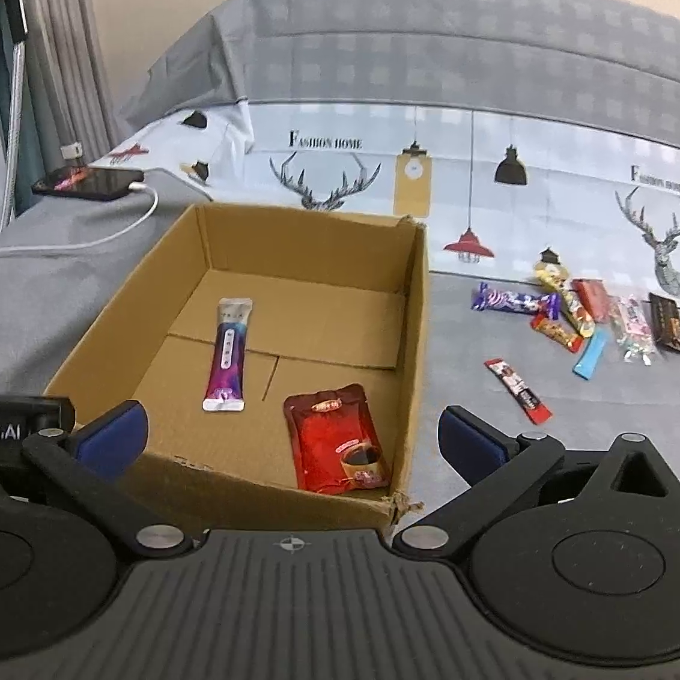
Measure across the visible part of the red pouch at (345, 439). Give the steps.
True span ≈ 7.4 cm
Opposite edges: (292, 450), (376, 434)
Span in the image = √((376 - 292)² + (450 - 434)²) = 86 px
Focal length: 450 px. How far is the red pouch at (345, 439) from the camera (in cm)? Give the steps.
Depth = focal length · true span / span in the image = 450 · 7.4 / 86 = 38.7 cm
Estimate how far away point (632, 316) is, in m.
0.486
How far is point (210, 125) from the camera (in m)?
0.712
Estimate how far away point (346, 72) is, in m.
0.683
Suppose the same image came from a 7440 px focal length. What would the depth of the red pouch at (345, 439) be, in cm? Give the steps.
Depth = focal length · true span / span in the image = 7440 · 7.4 / 86 = 640.2 cm
